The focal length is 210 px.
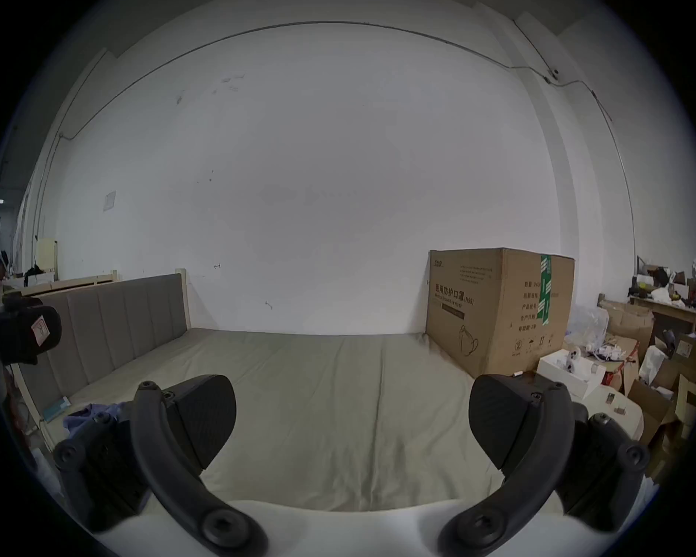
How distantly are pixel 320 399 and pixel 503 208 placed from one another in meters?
1.493

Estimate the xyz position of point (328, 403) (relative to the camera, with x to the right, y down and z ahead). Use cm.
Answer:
(-6.1, 37.3, 55.7)

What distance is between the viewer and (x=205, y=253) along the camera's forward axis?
107.2 centimetres

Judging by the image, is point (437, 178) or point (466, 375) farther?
point (437, 178)

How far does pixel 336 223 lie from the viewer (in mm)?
1101

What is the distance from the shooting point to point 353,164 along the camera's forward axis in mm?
1070

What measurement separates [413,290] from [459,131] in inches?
44.57

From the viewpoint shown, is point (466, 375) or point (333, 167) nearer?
point (466, 375)

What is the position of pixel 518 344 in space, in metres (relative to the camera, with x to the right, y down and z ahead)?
(0.634, 0.245, 0.587)

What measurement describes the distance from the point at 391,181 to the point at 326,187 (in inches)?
14.52

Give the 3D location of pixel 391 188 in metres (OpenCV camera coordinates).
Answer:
(0.241, -0.506, 1.093)

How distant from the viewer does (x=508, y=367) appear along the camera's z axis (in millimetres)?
598

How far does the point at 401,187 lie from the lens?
109.3cm

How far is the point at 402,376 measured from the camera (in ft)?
2.311

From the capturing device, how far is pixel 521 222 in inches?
43.51

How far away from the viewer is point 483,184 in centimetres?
108.5

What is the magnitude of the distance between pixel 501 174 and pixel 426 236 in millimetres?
768

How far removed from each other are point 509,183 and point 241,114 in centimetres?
187.4

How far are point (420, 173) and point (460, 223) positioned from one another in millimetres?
380

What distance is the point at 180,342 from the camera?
85.2 cm
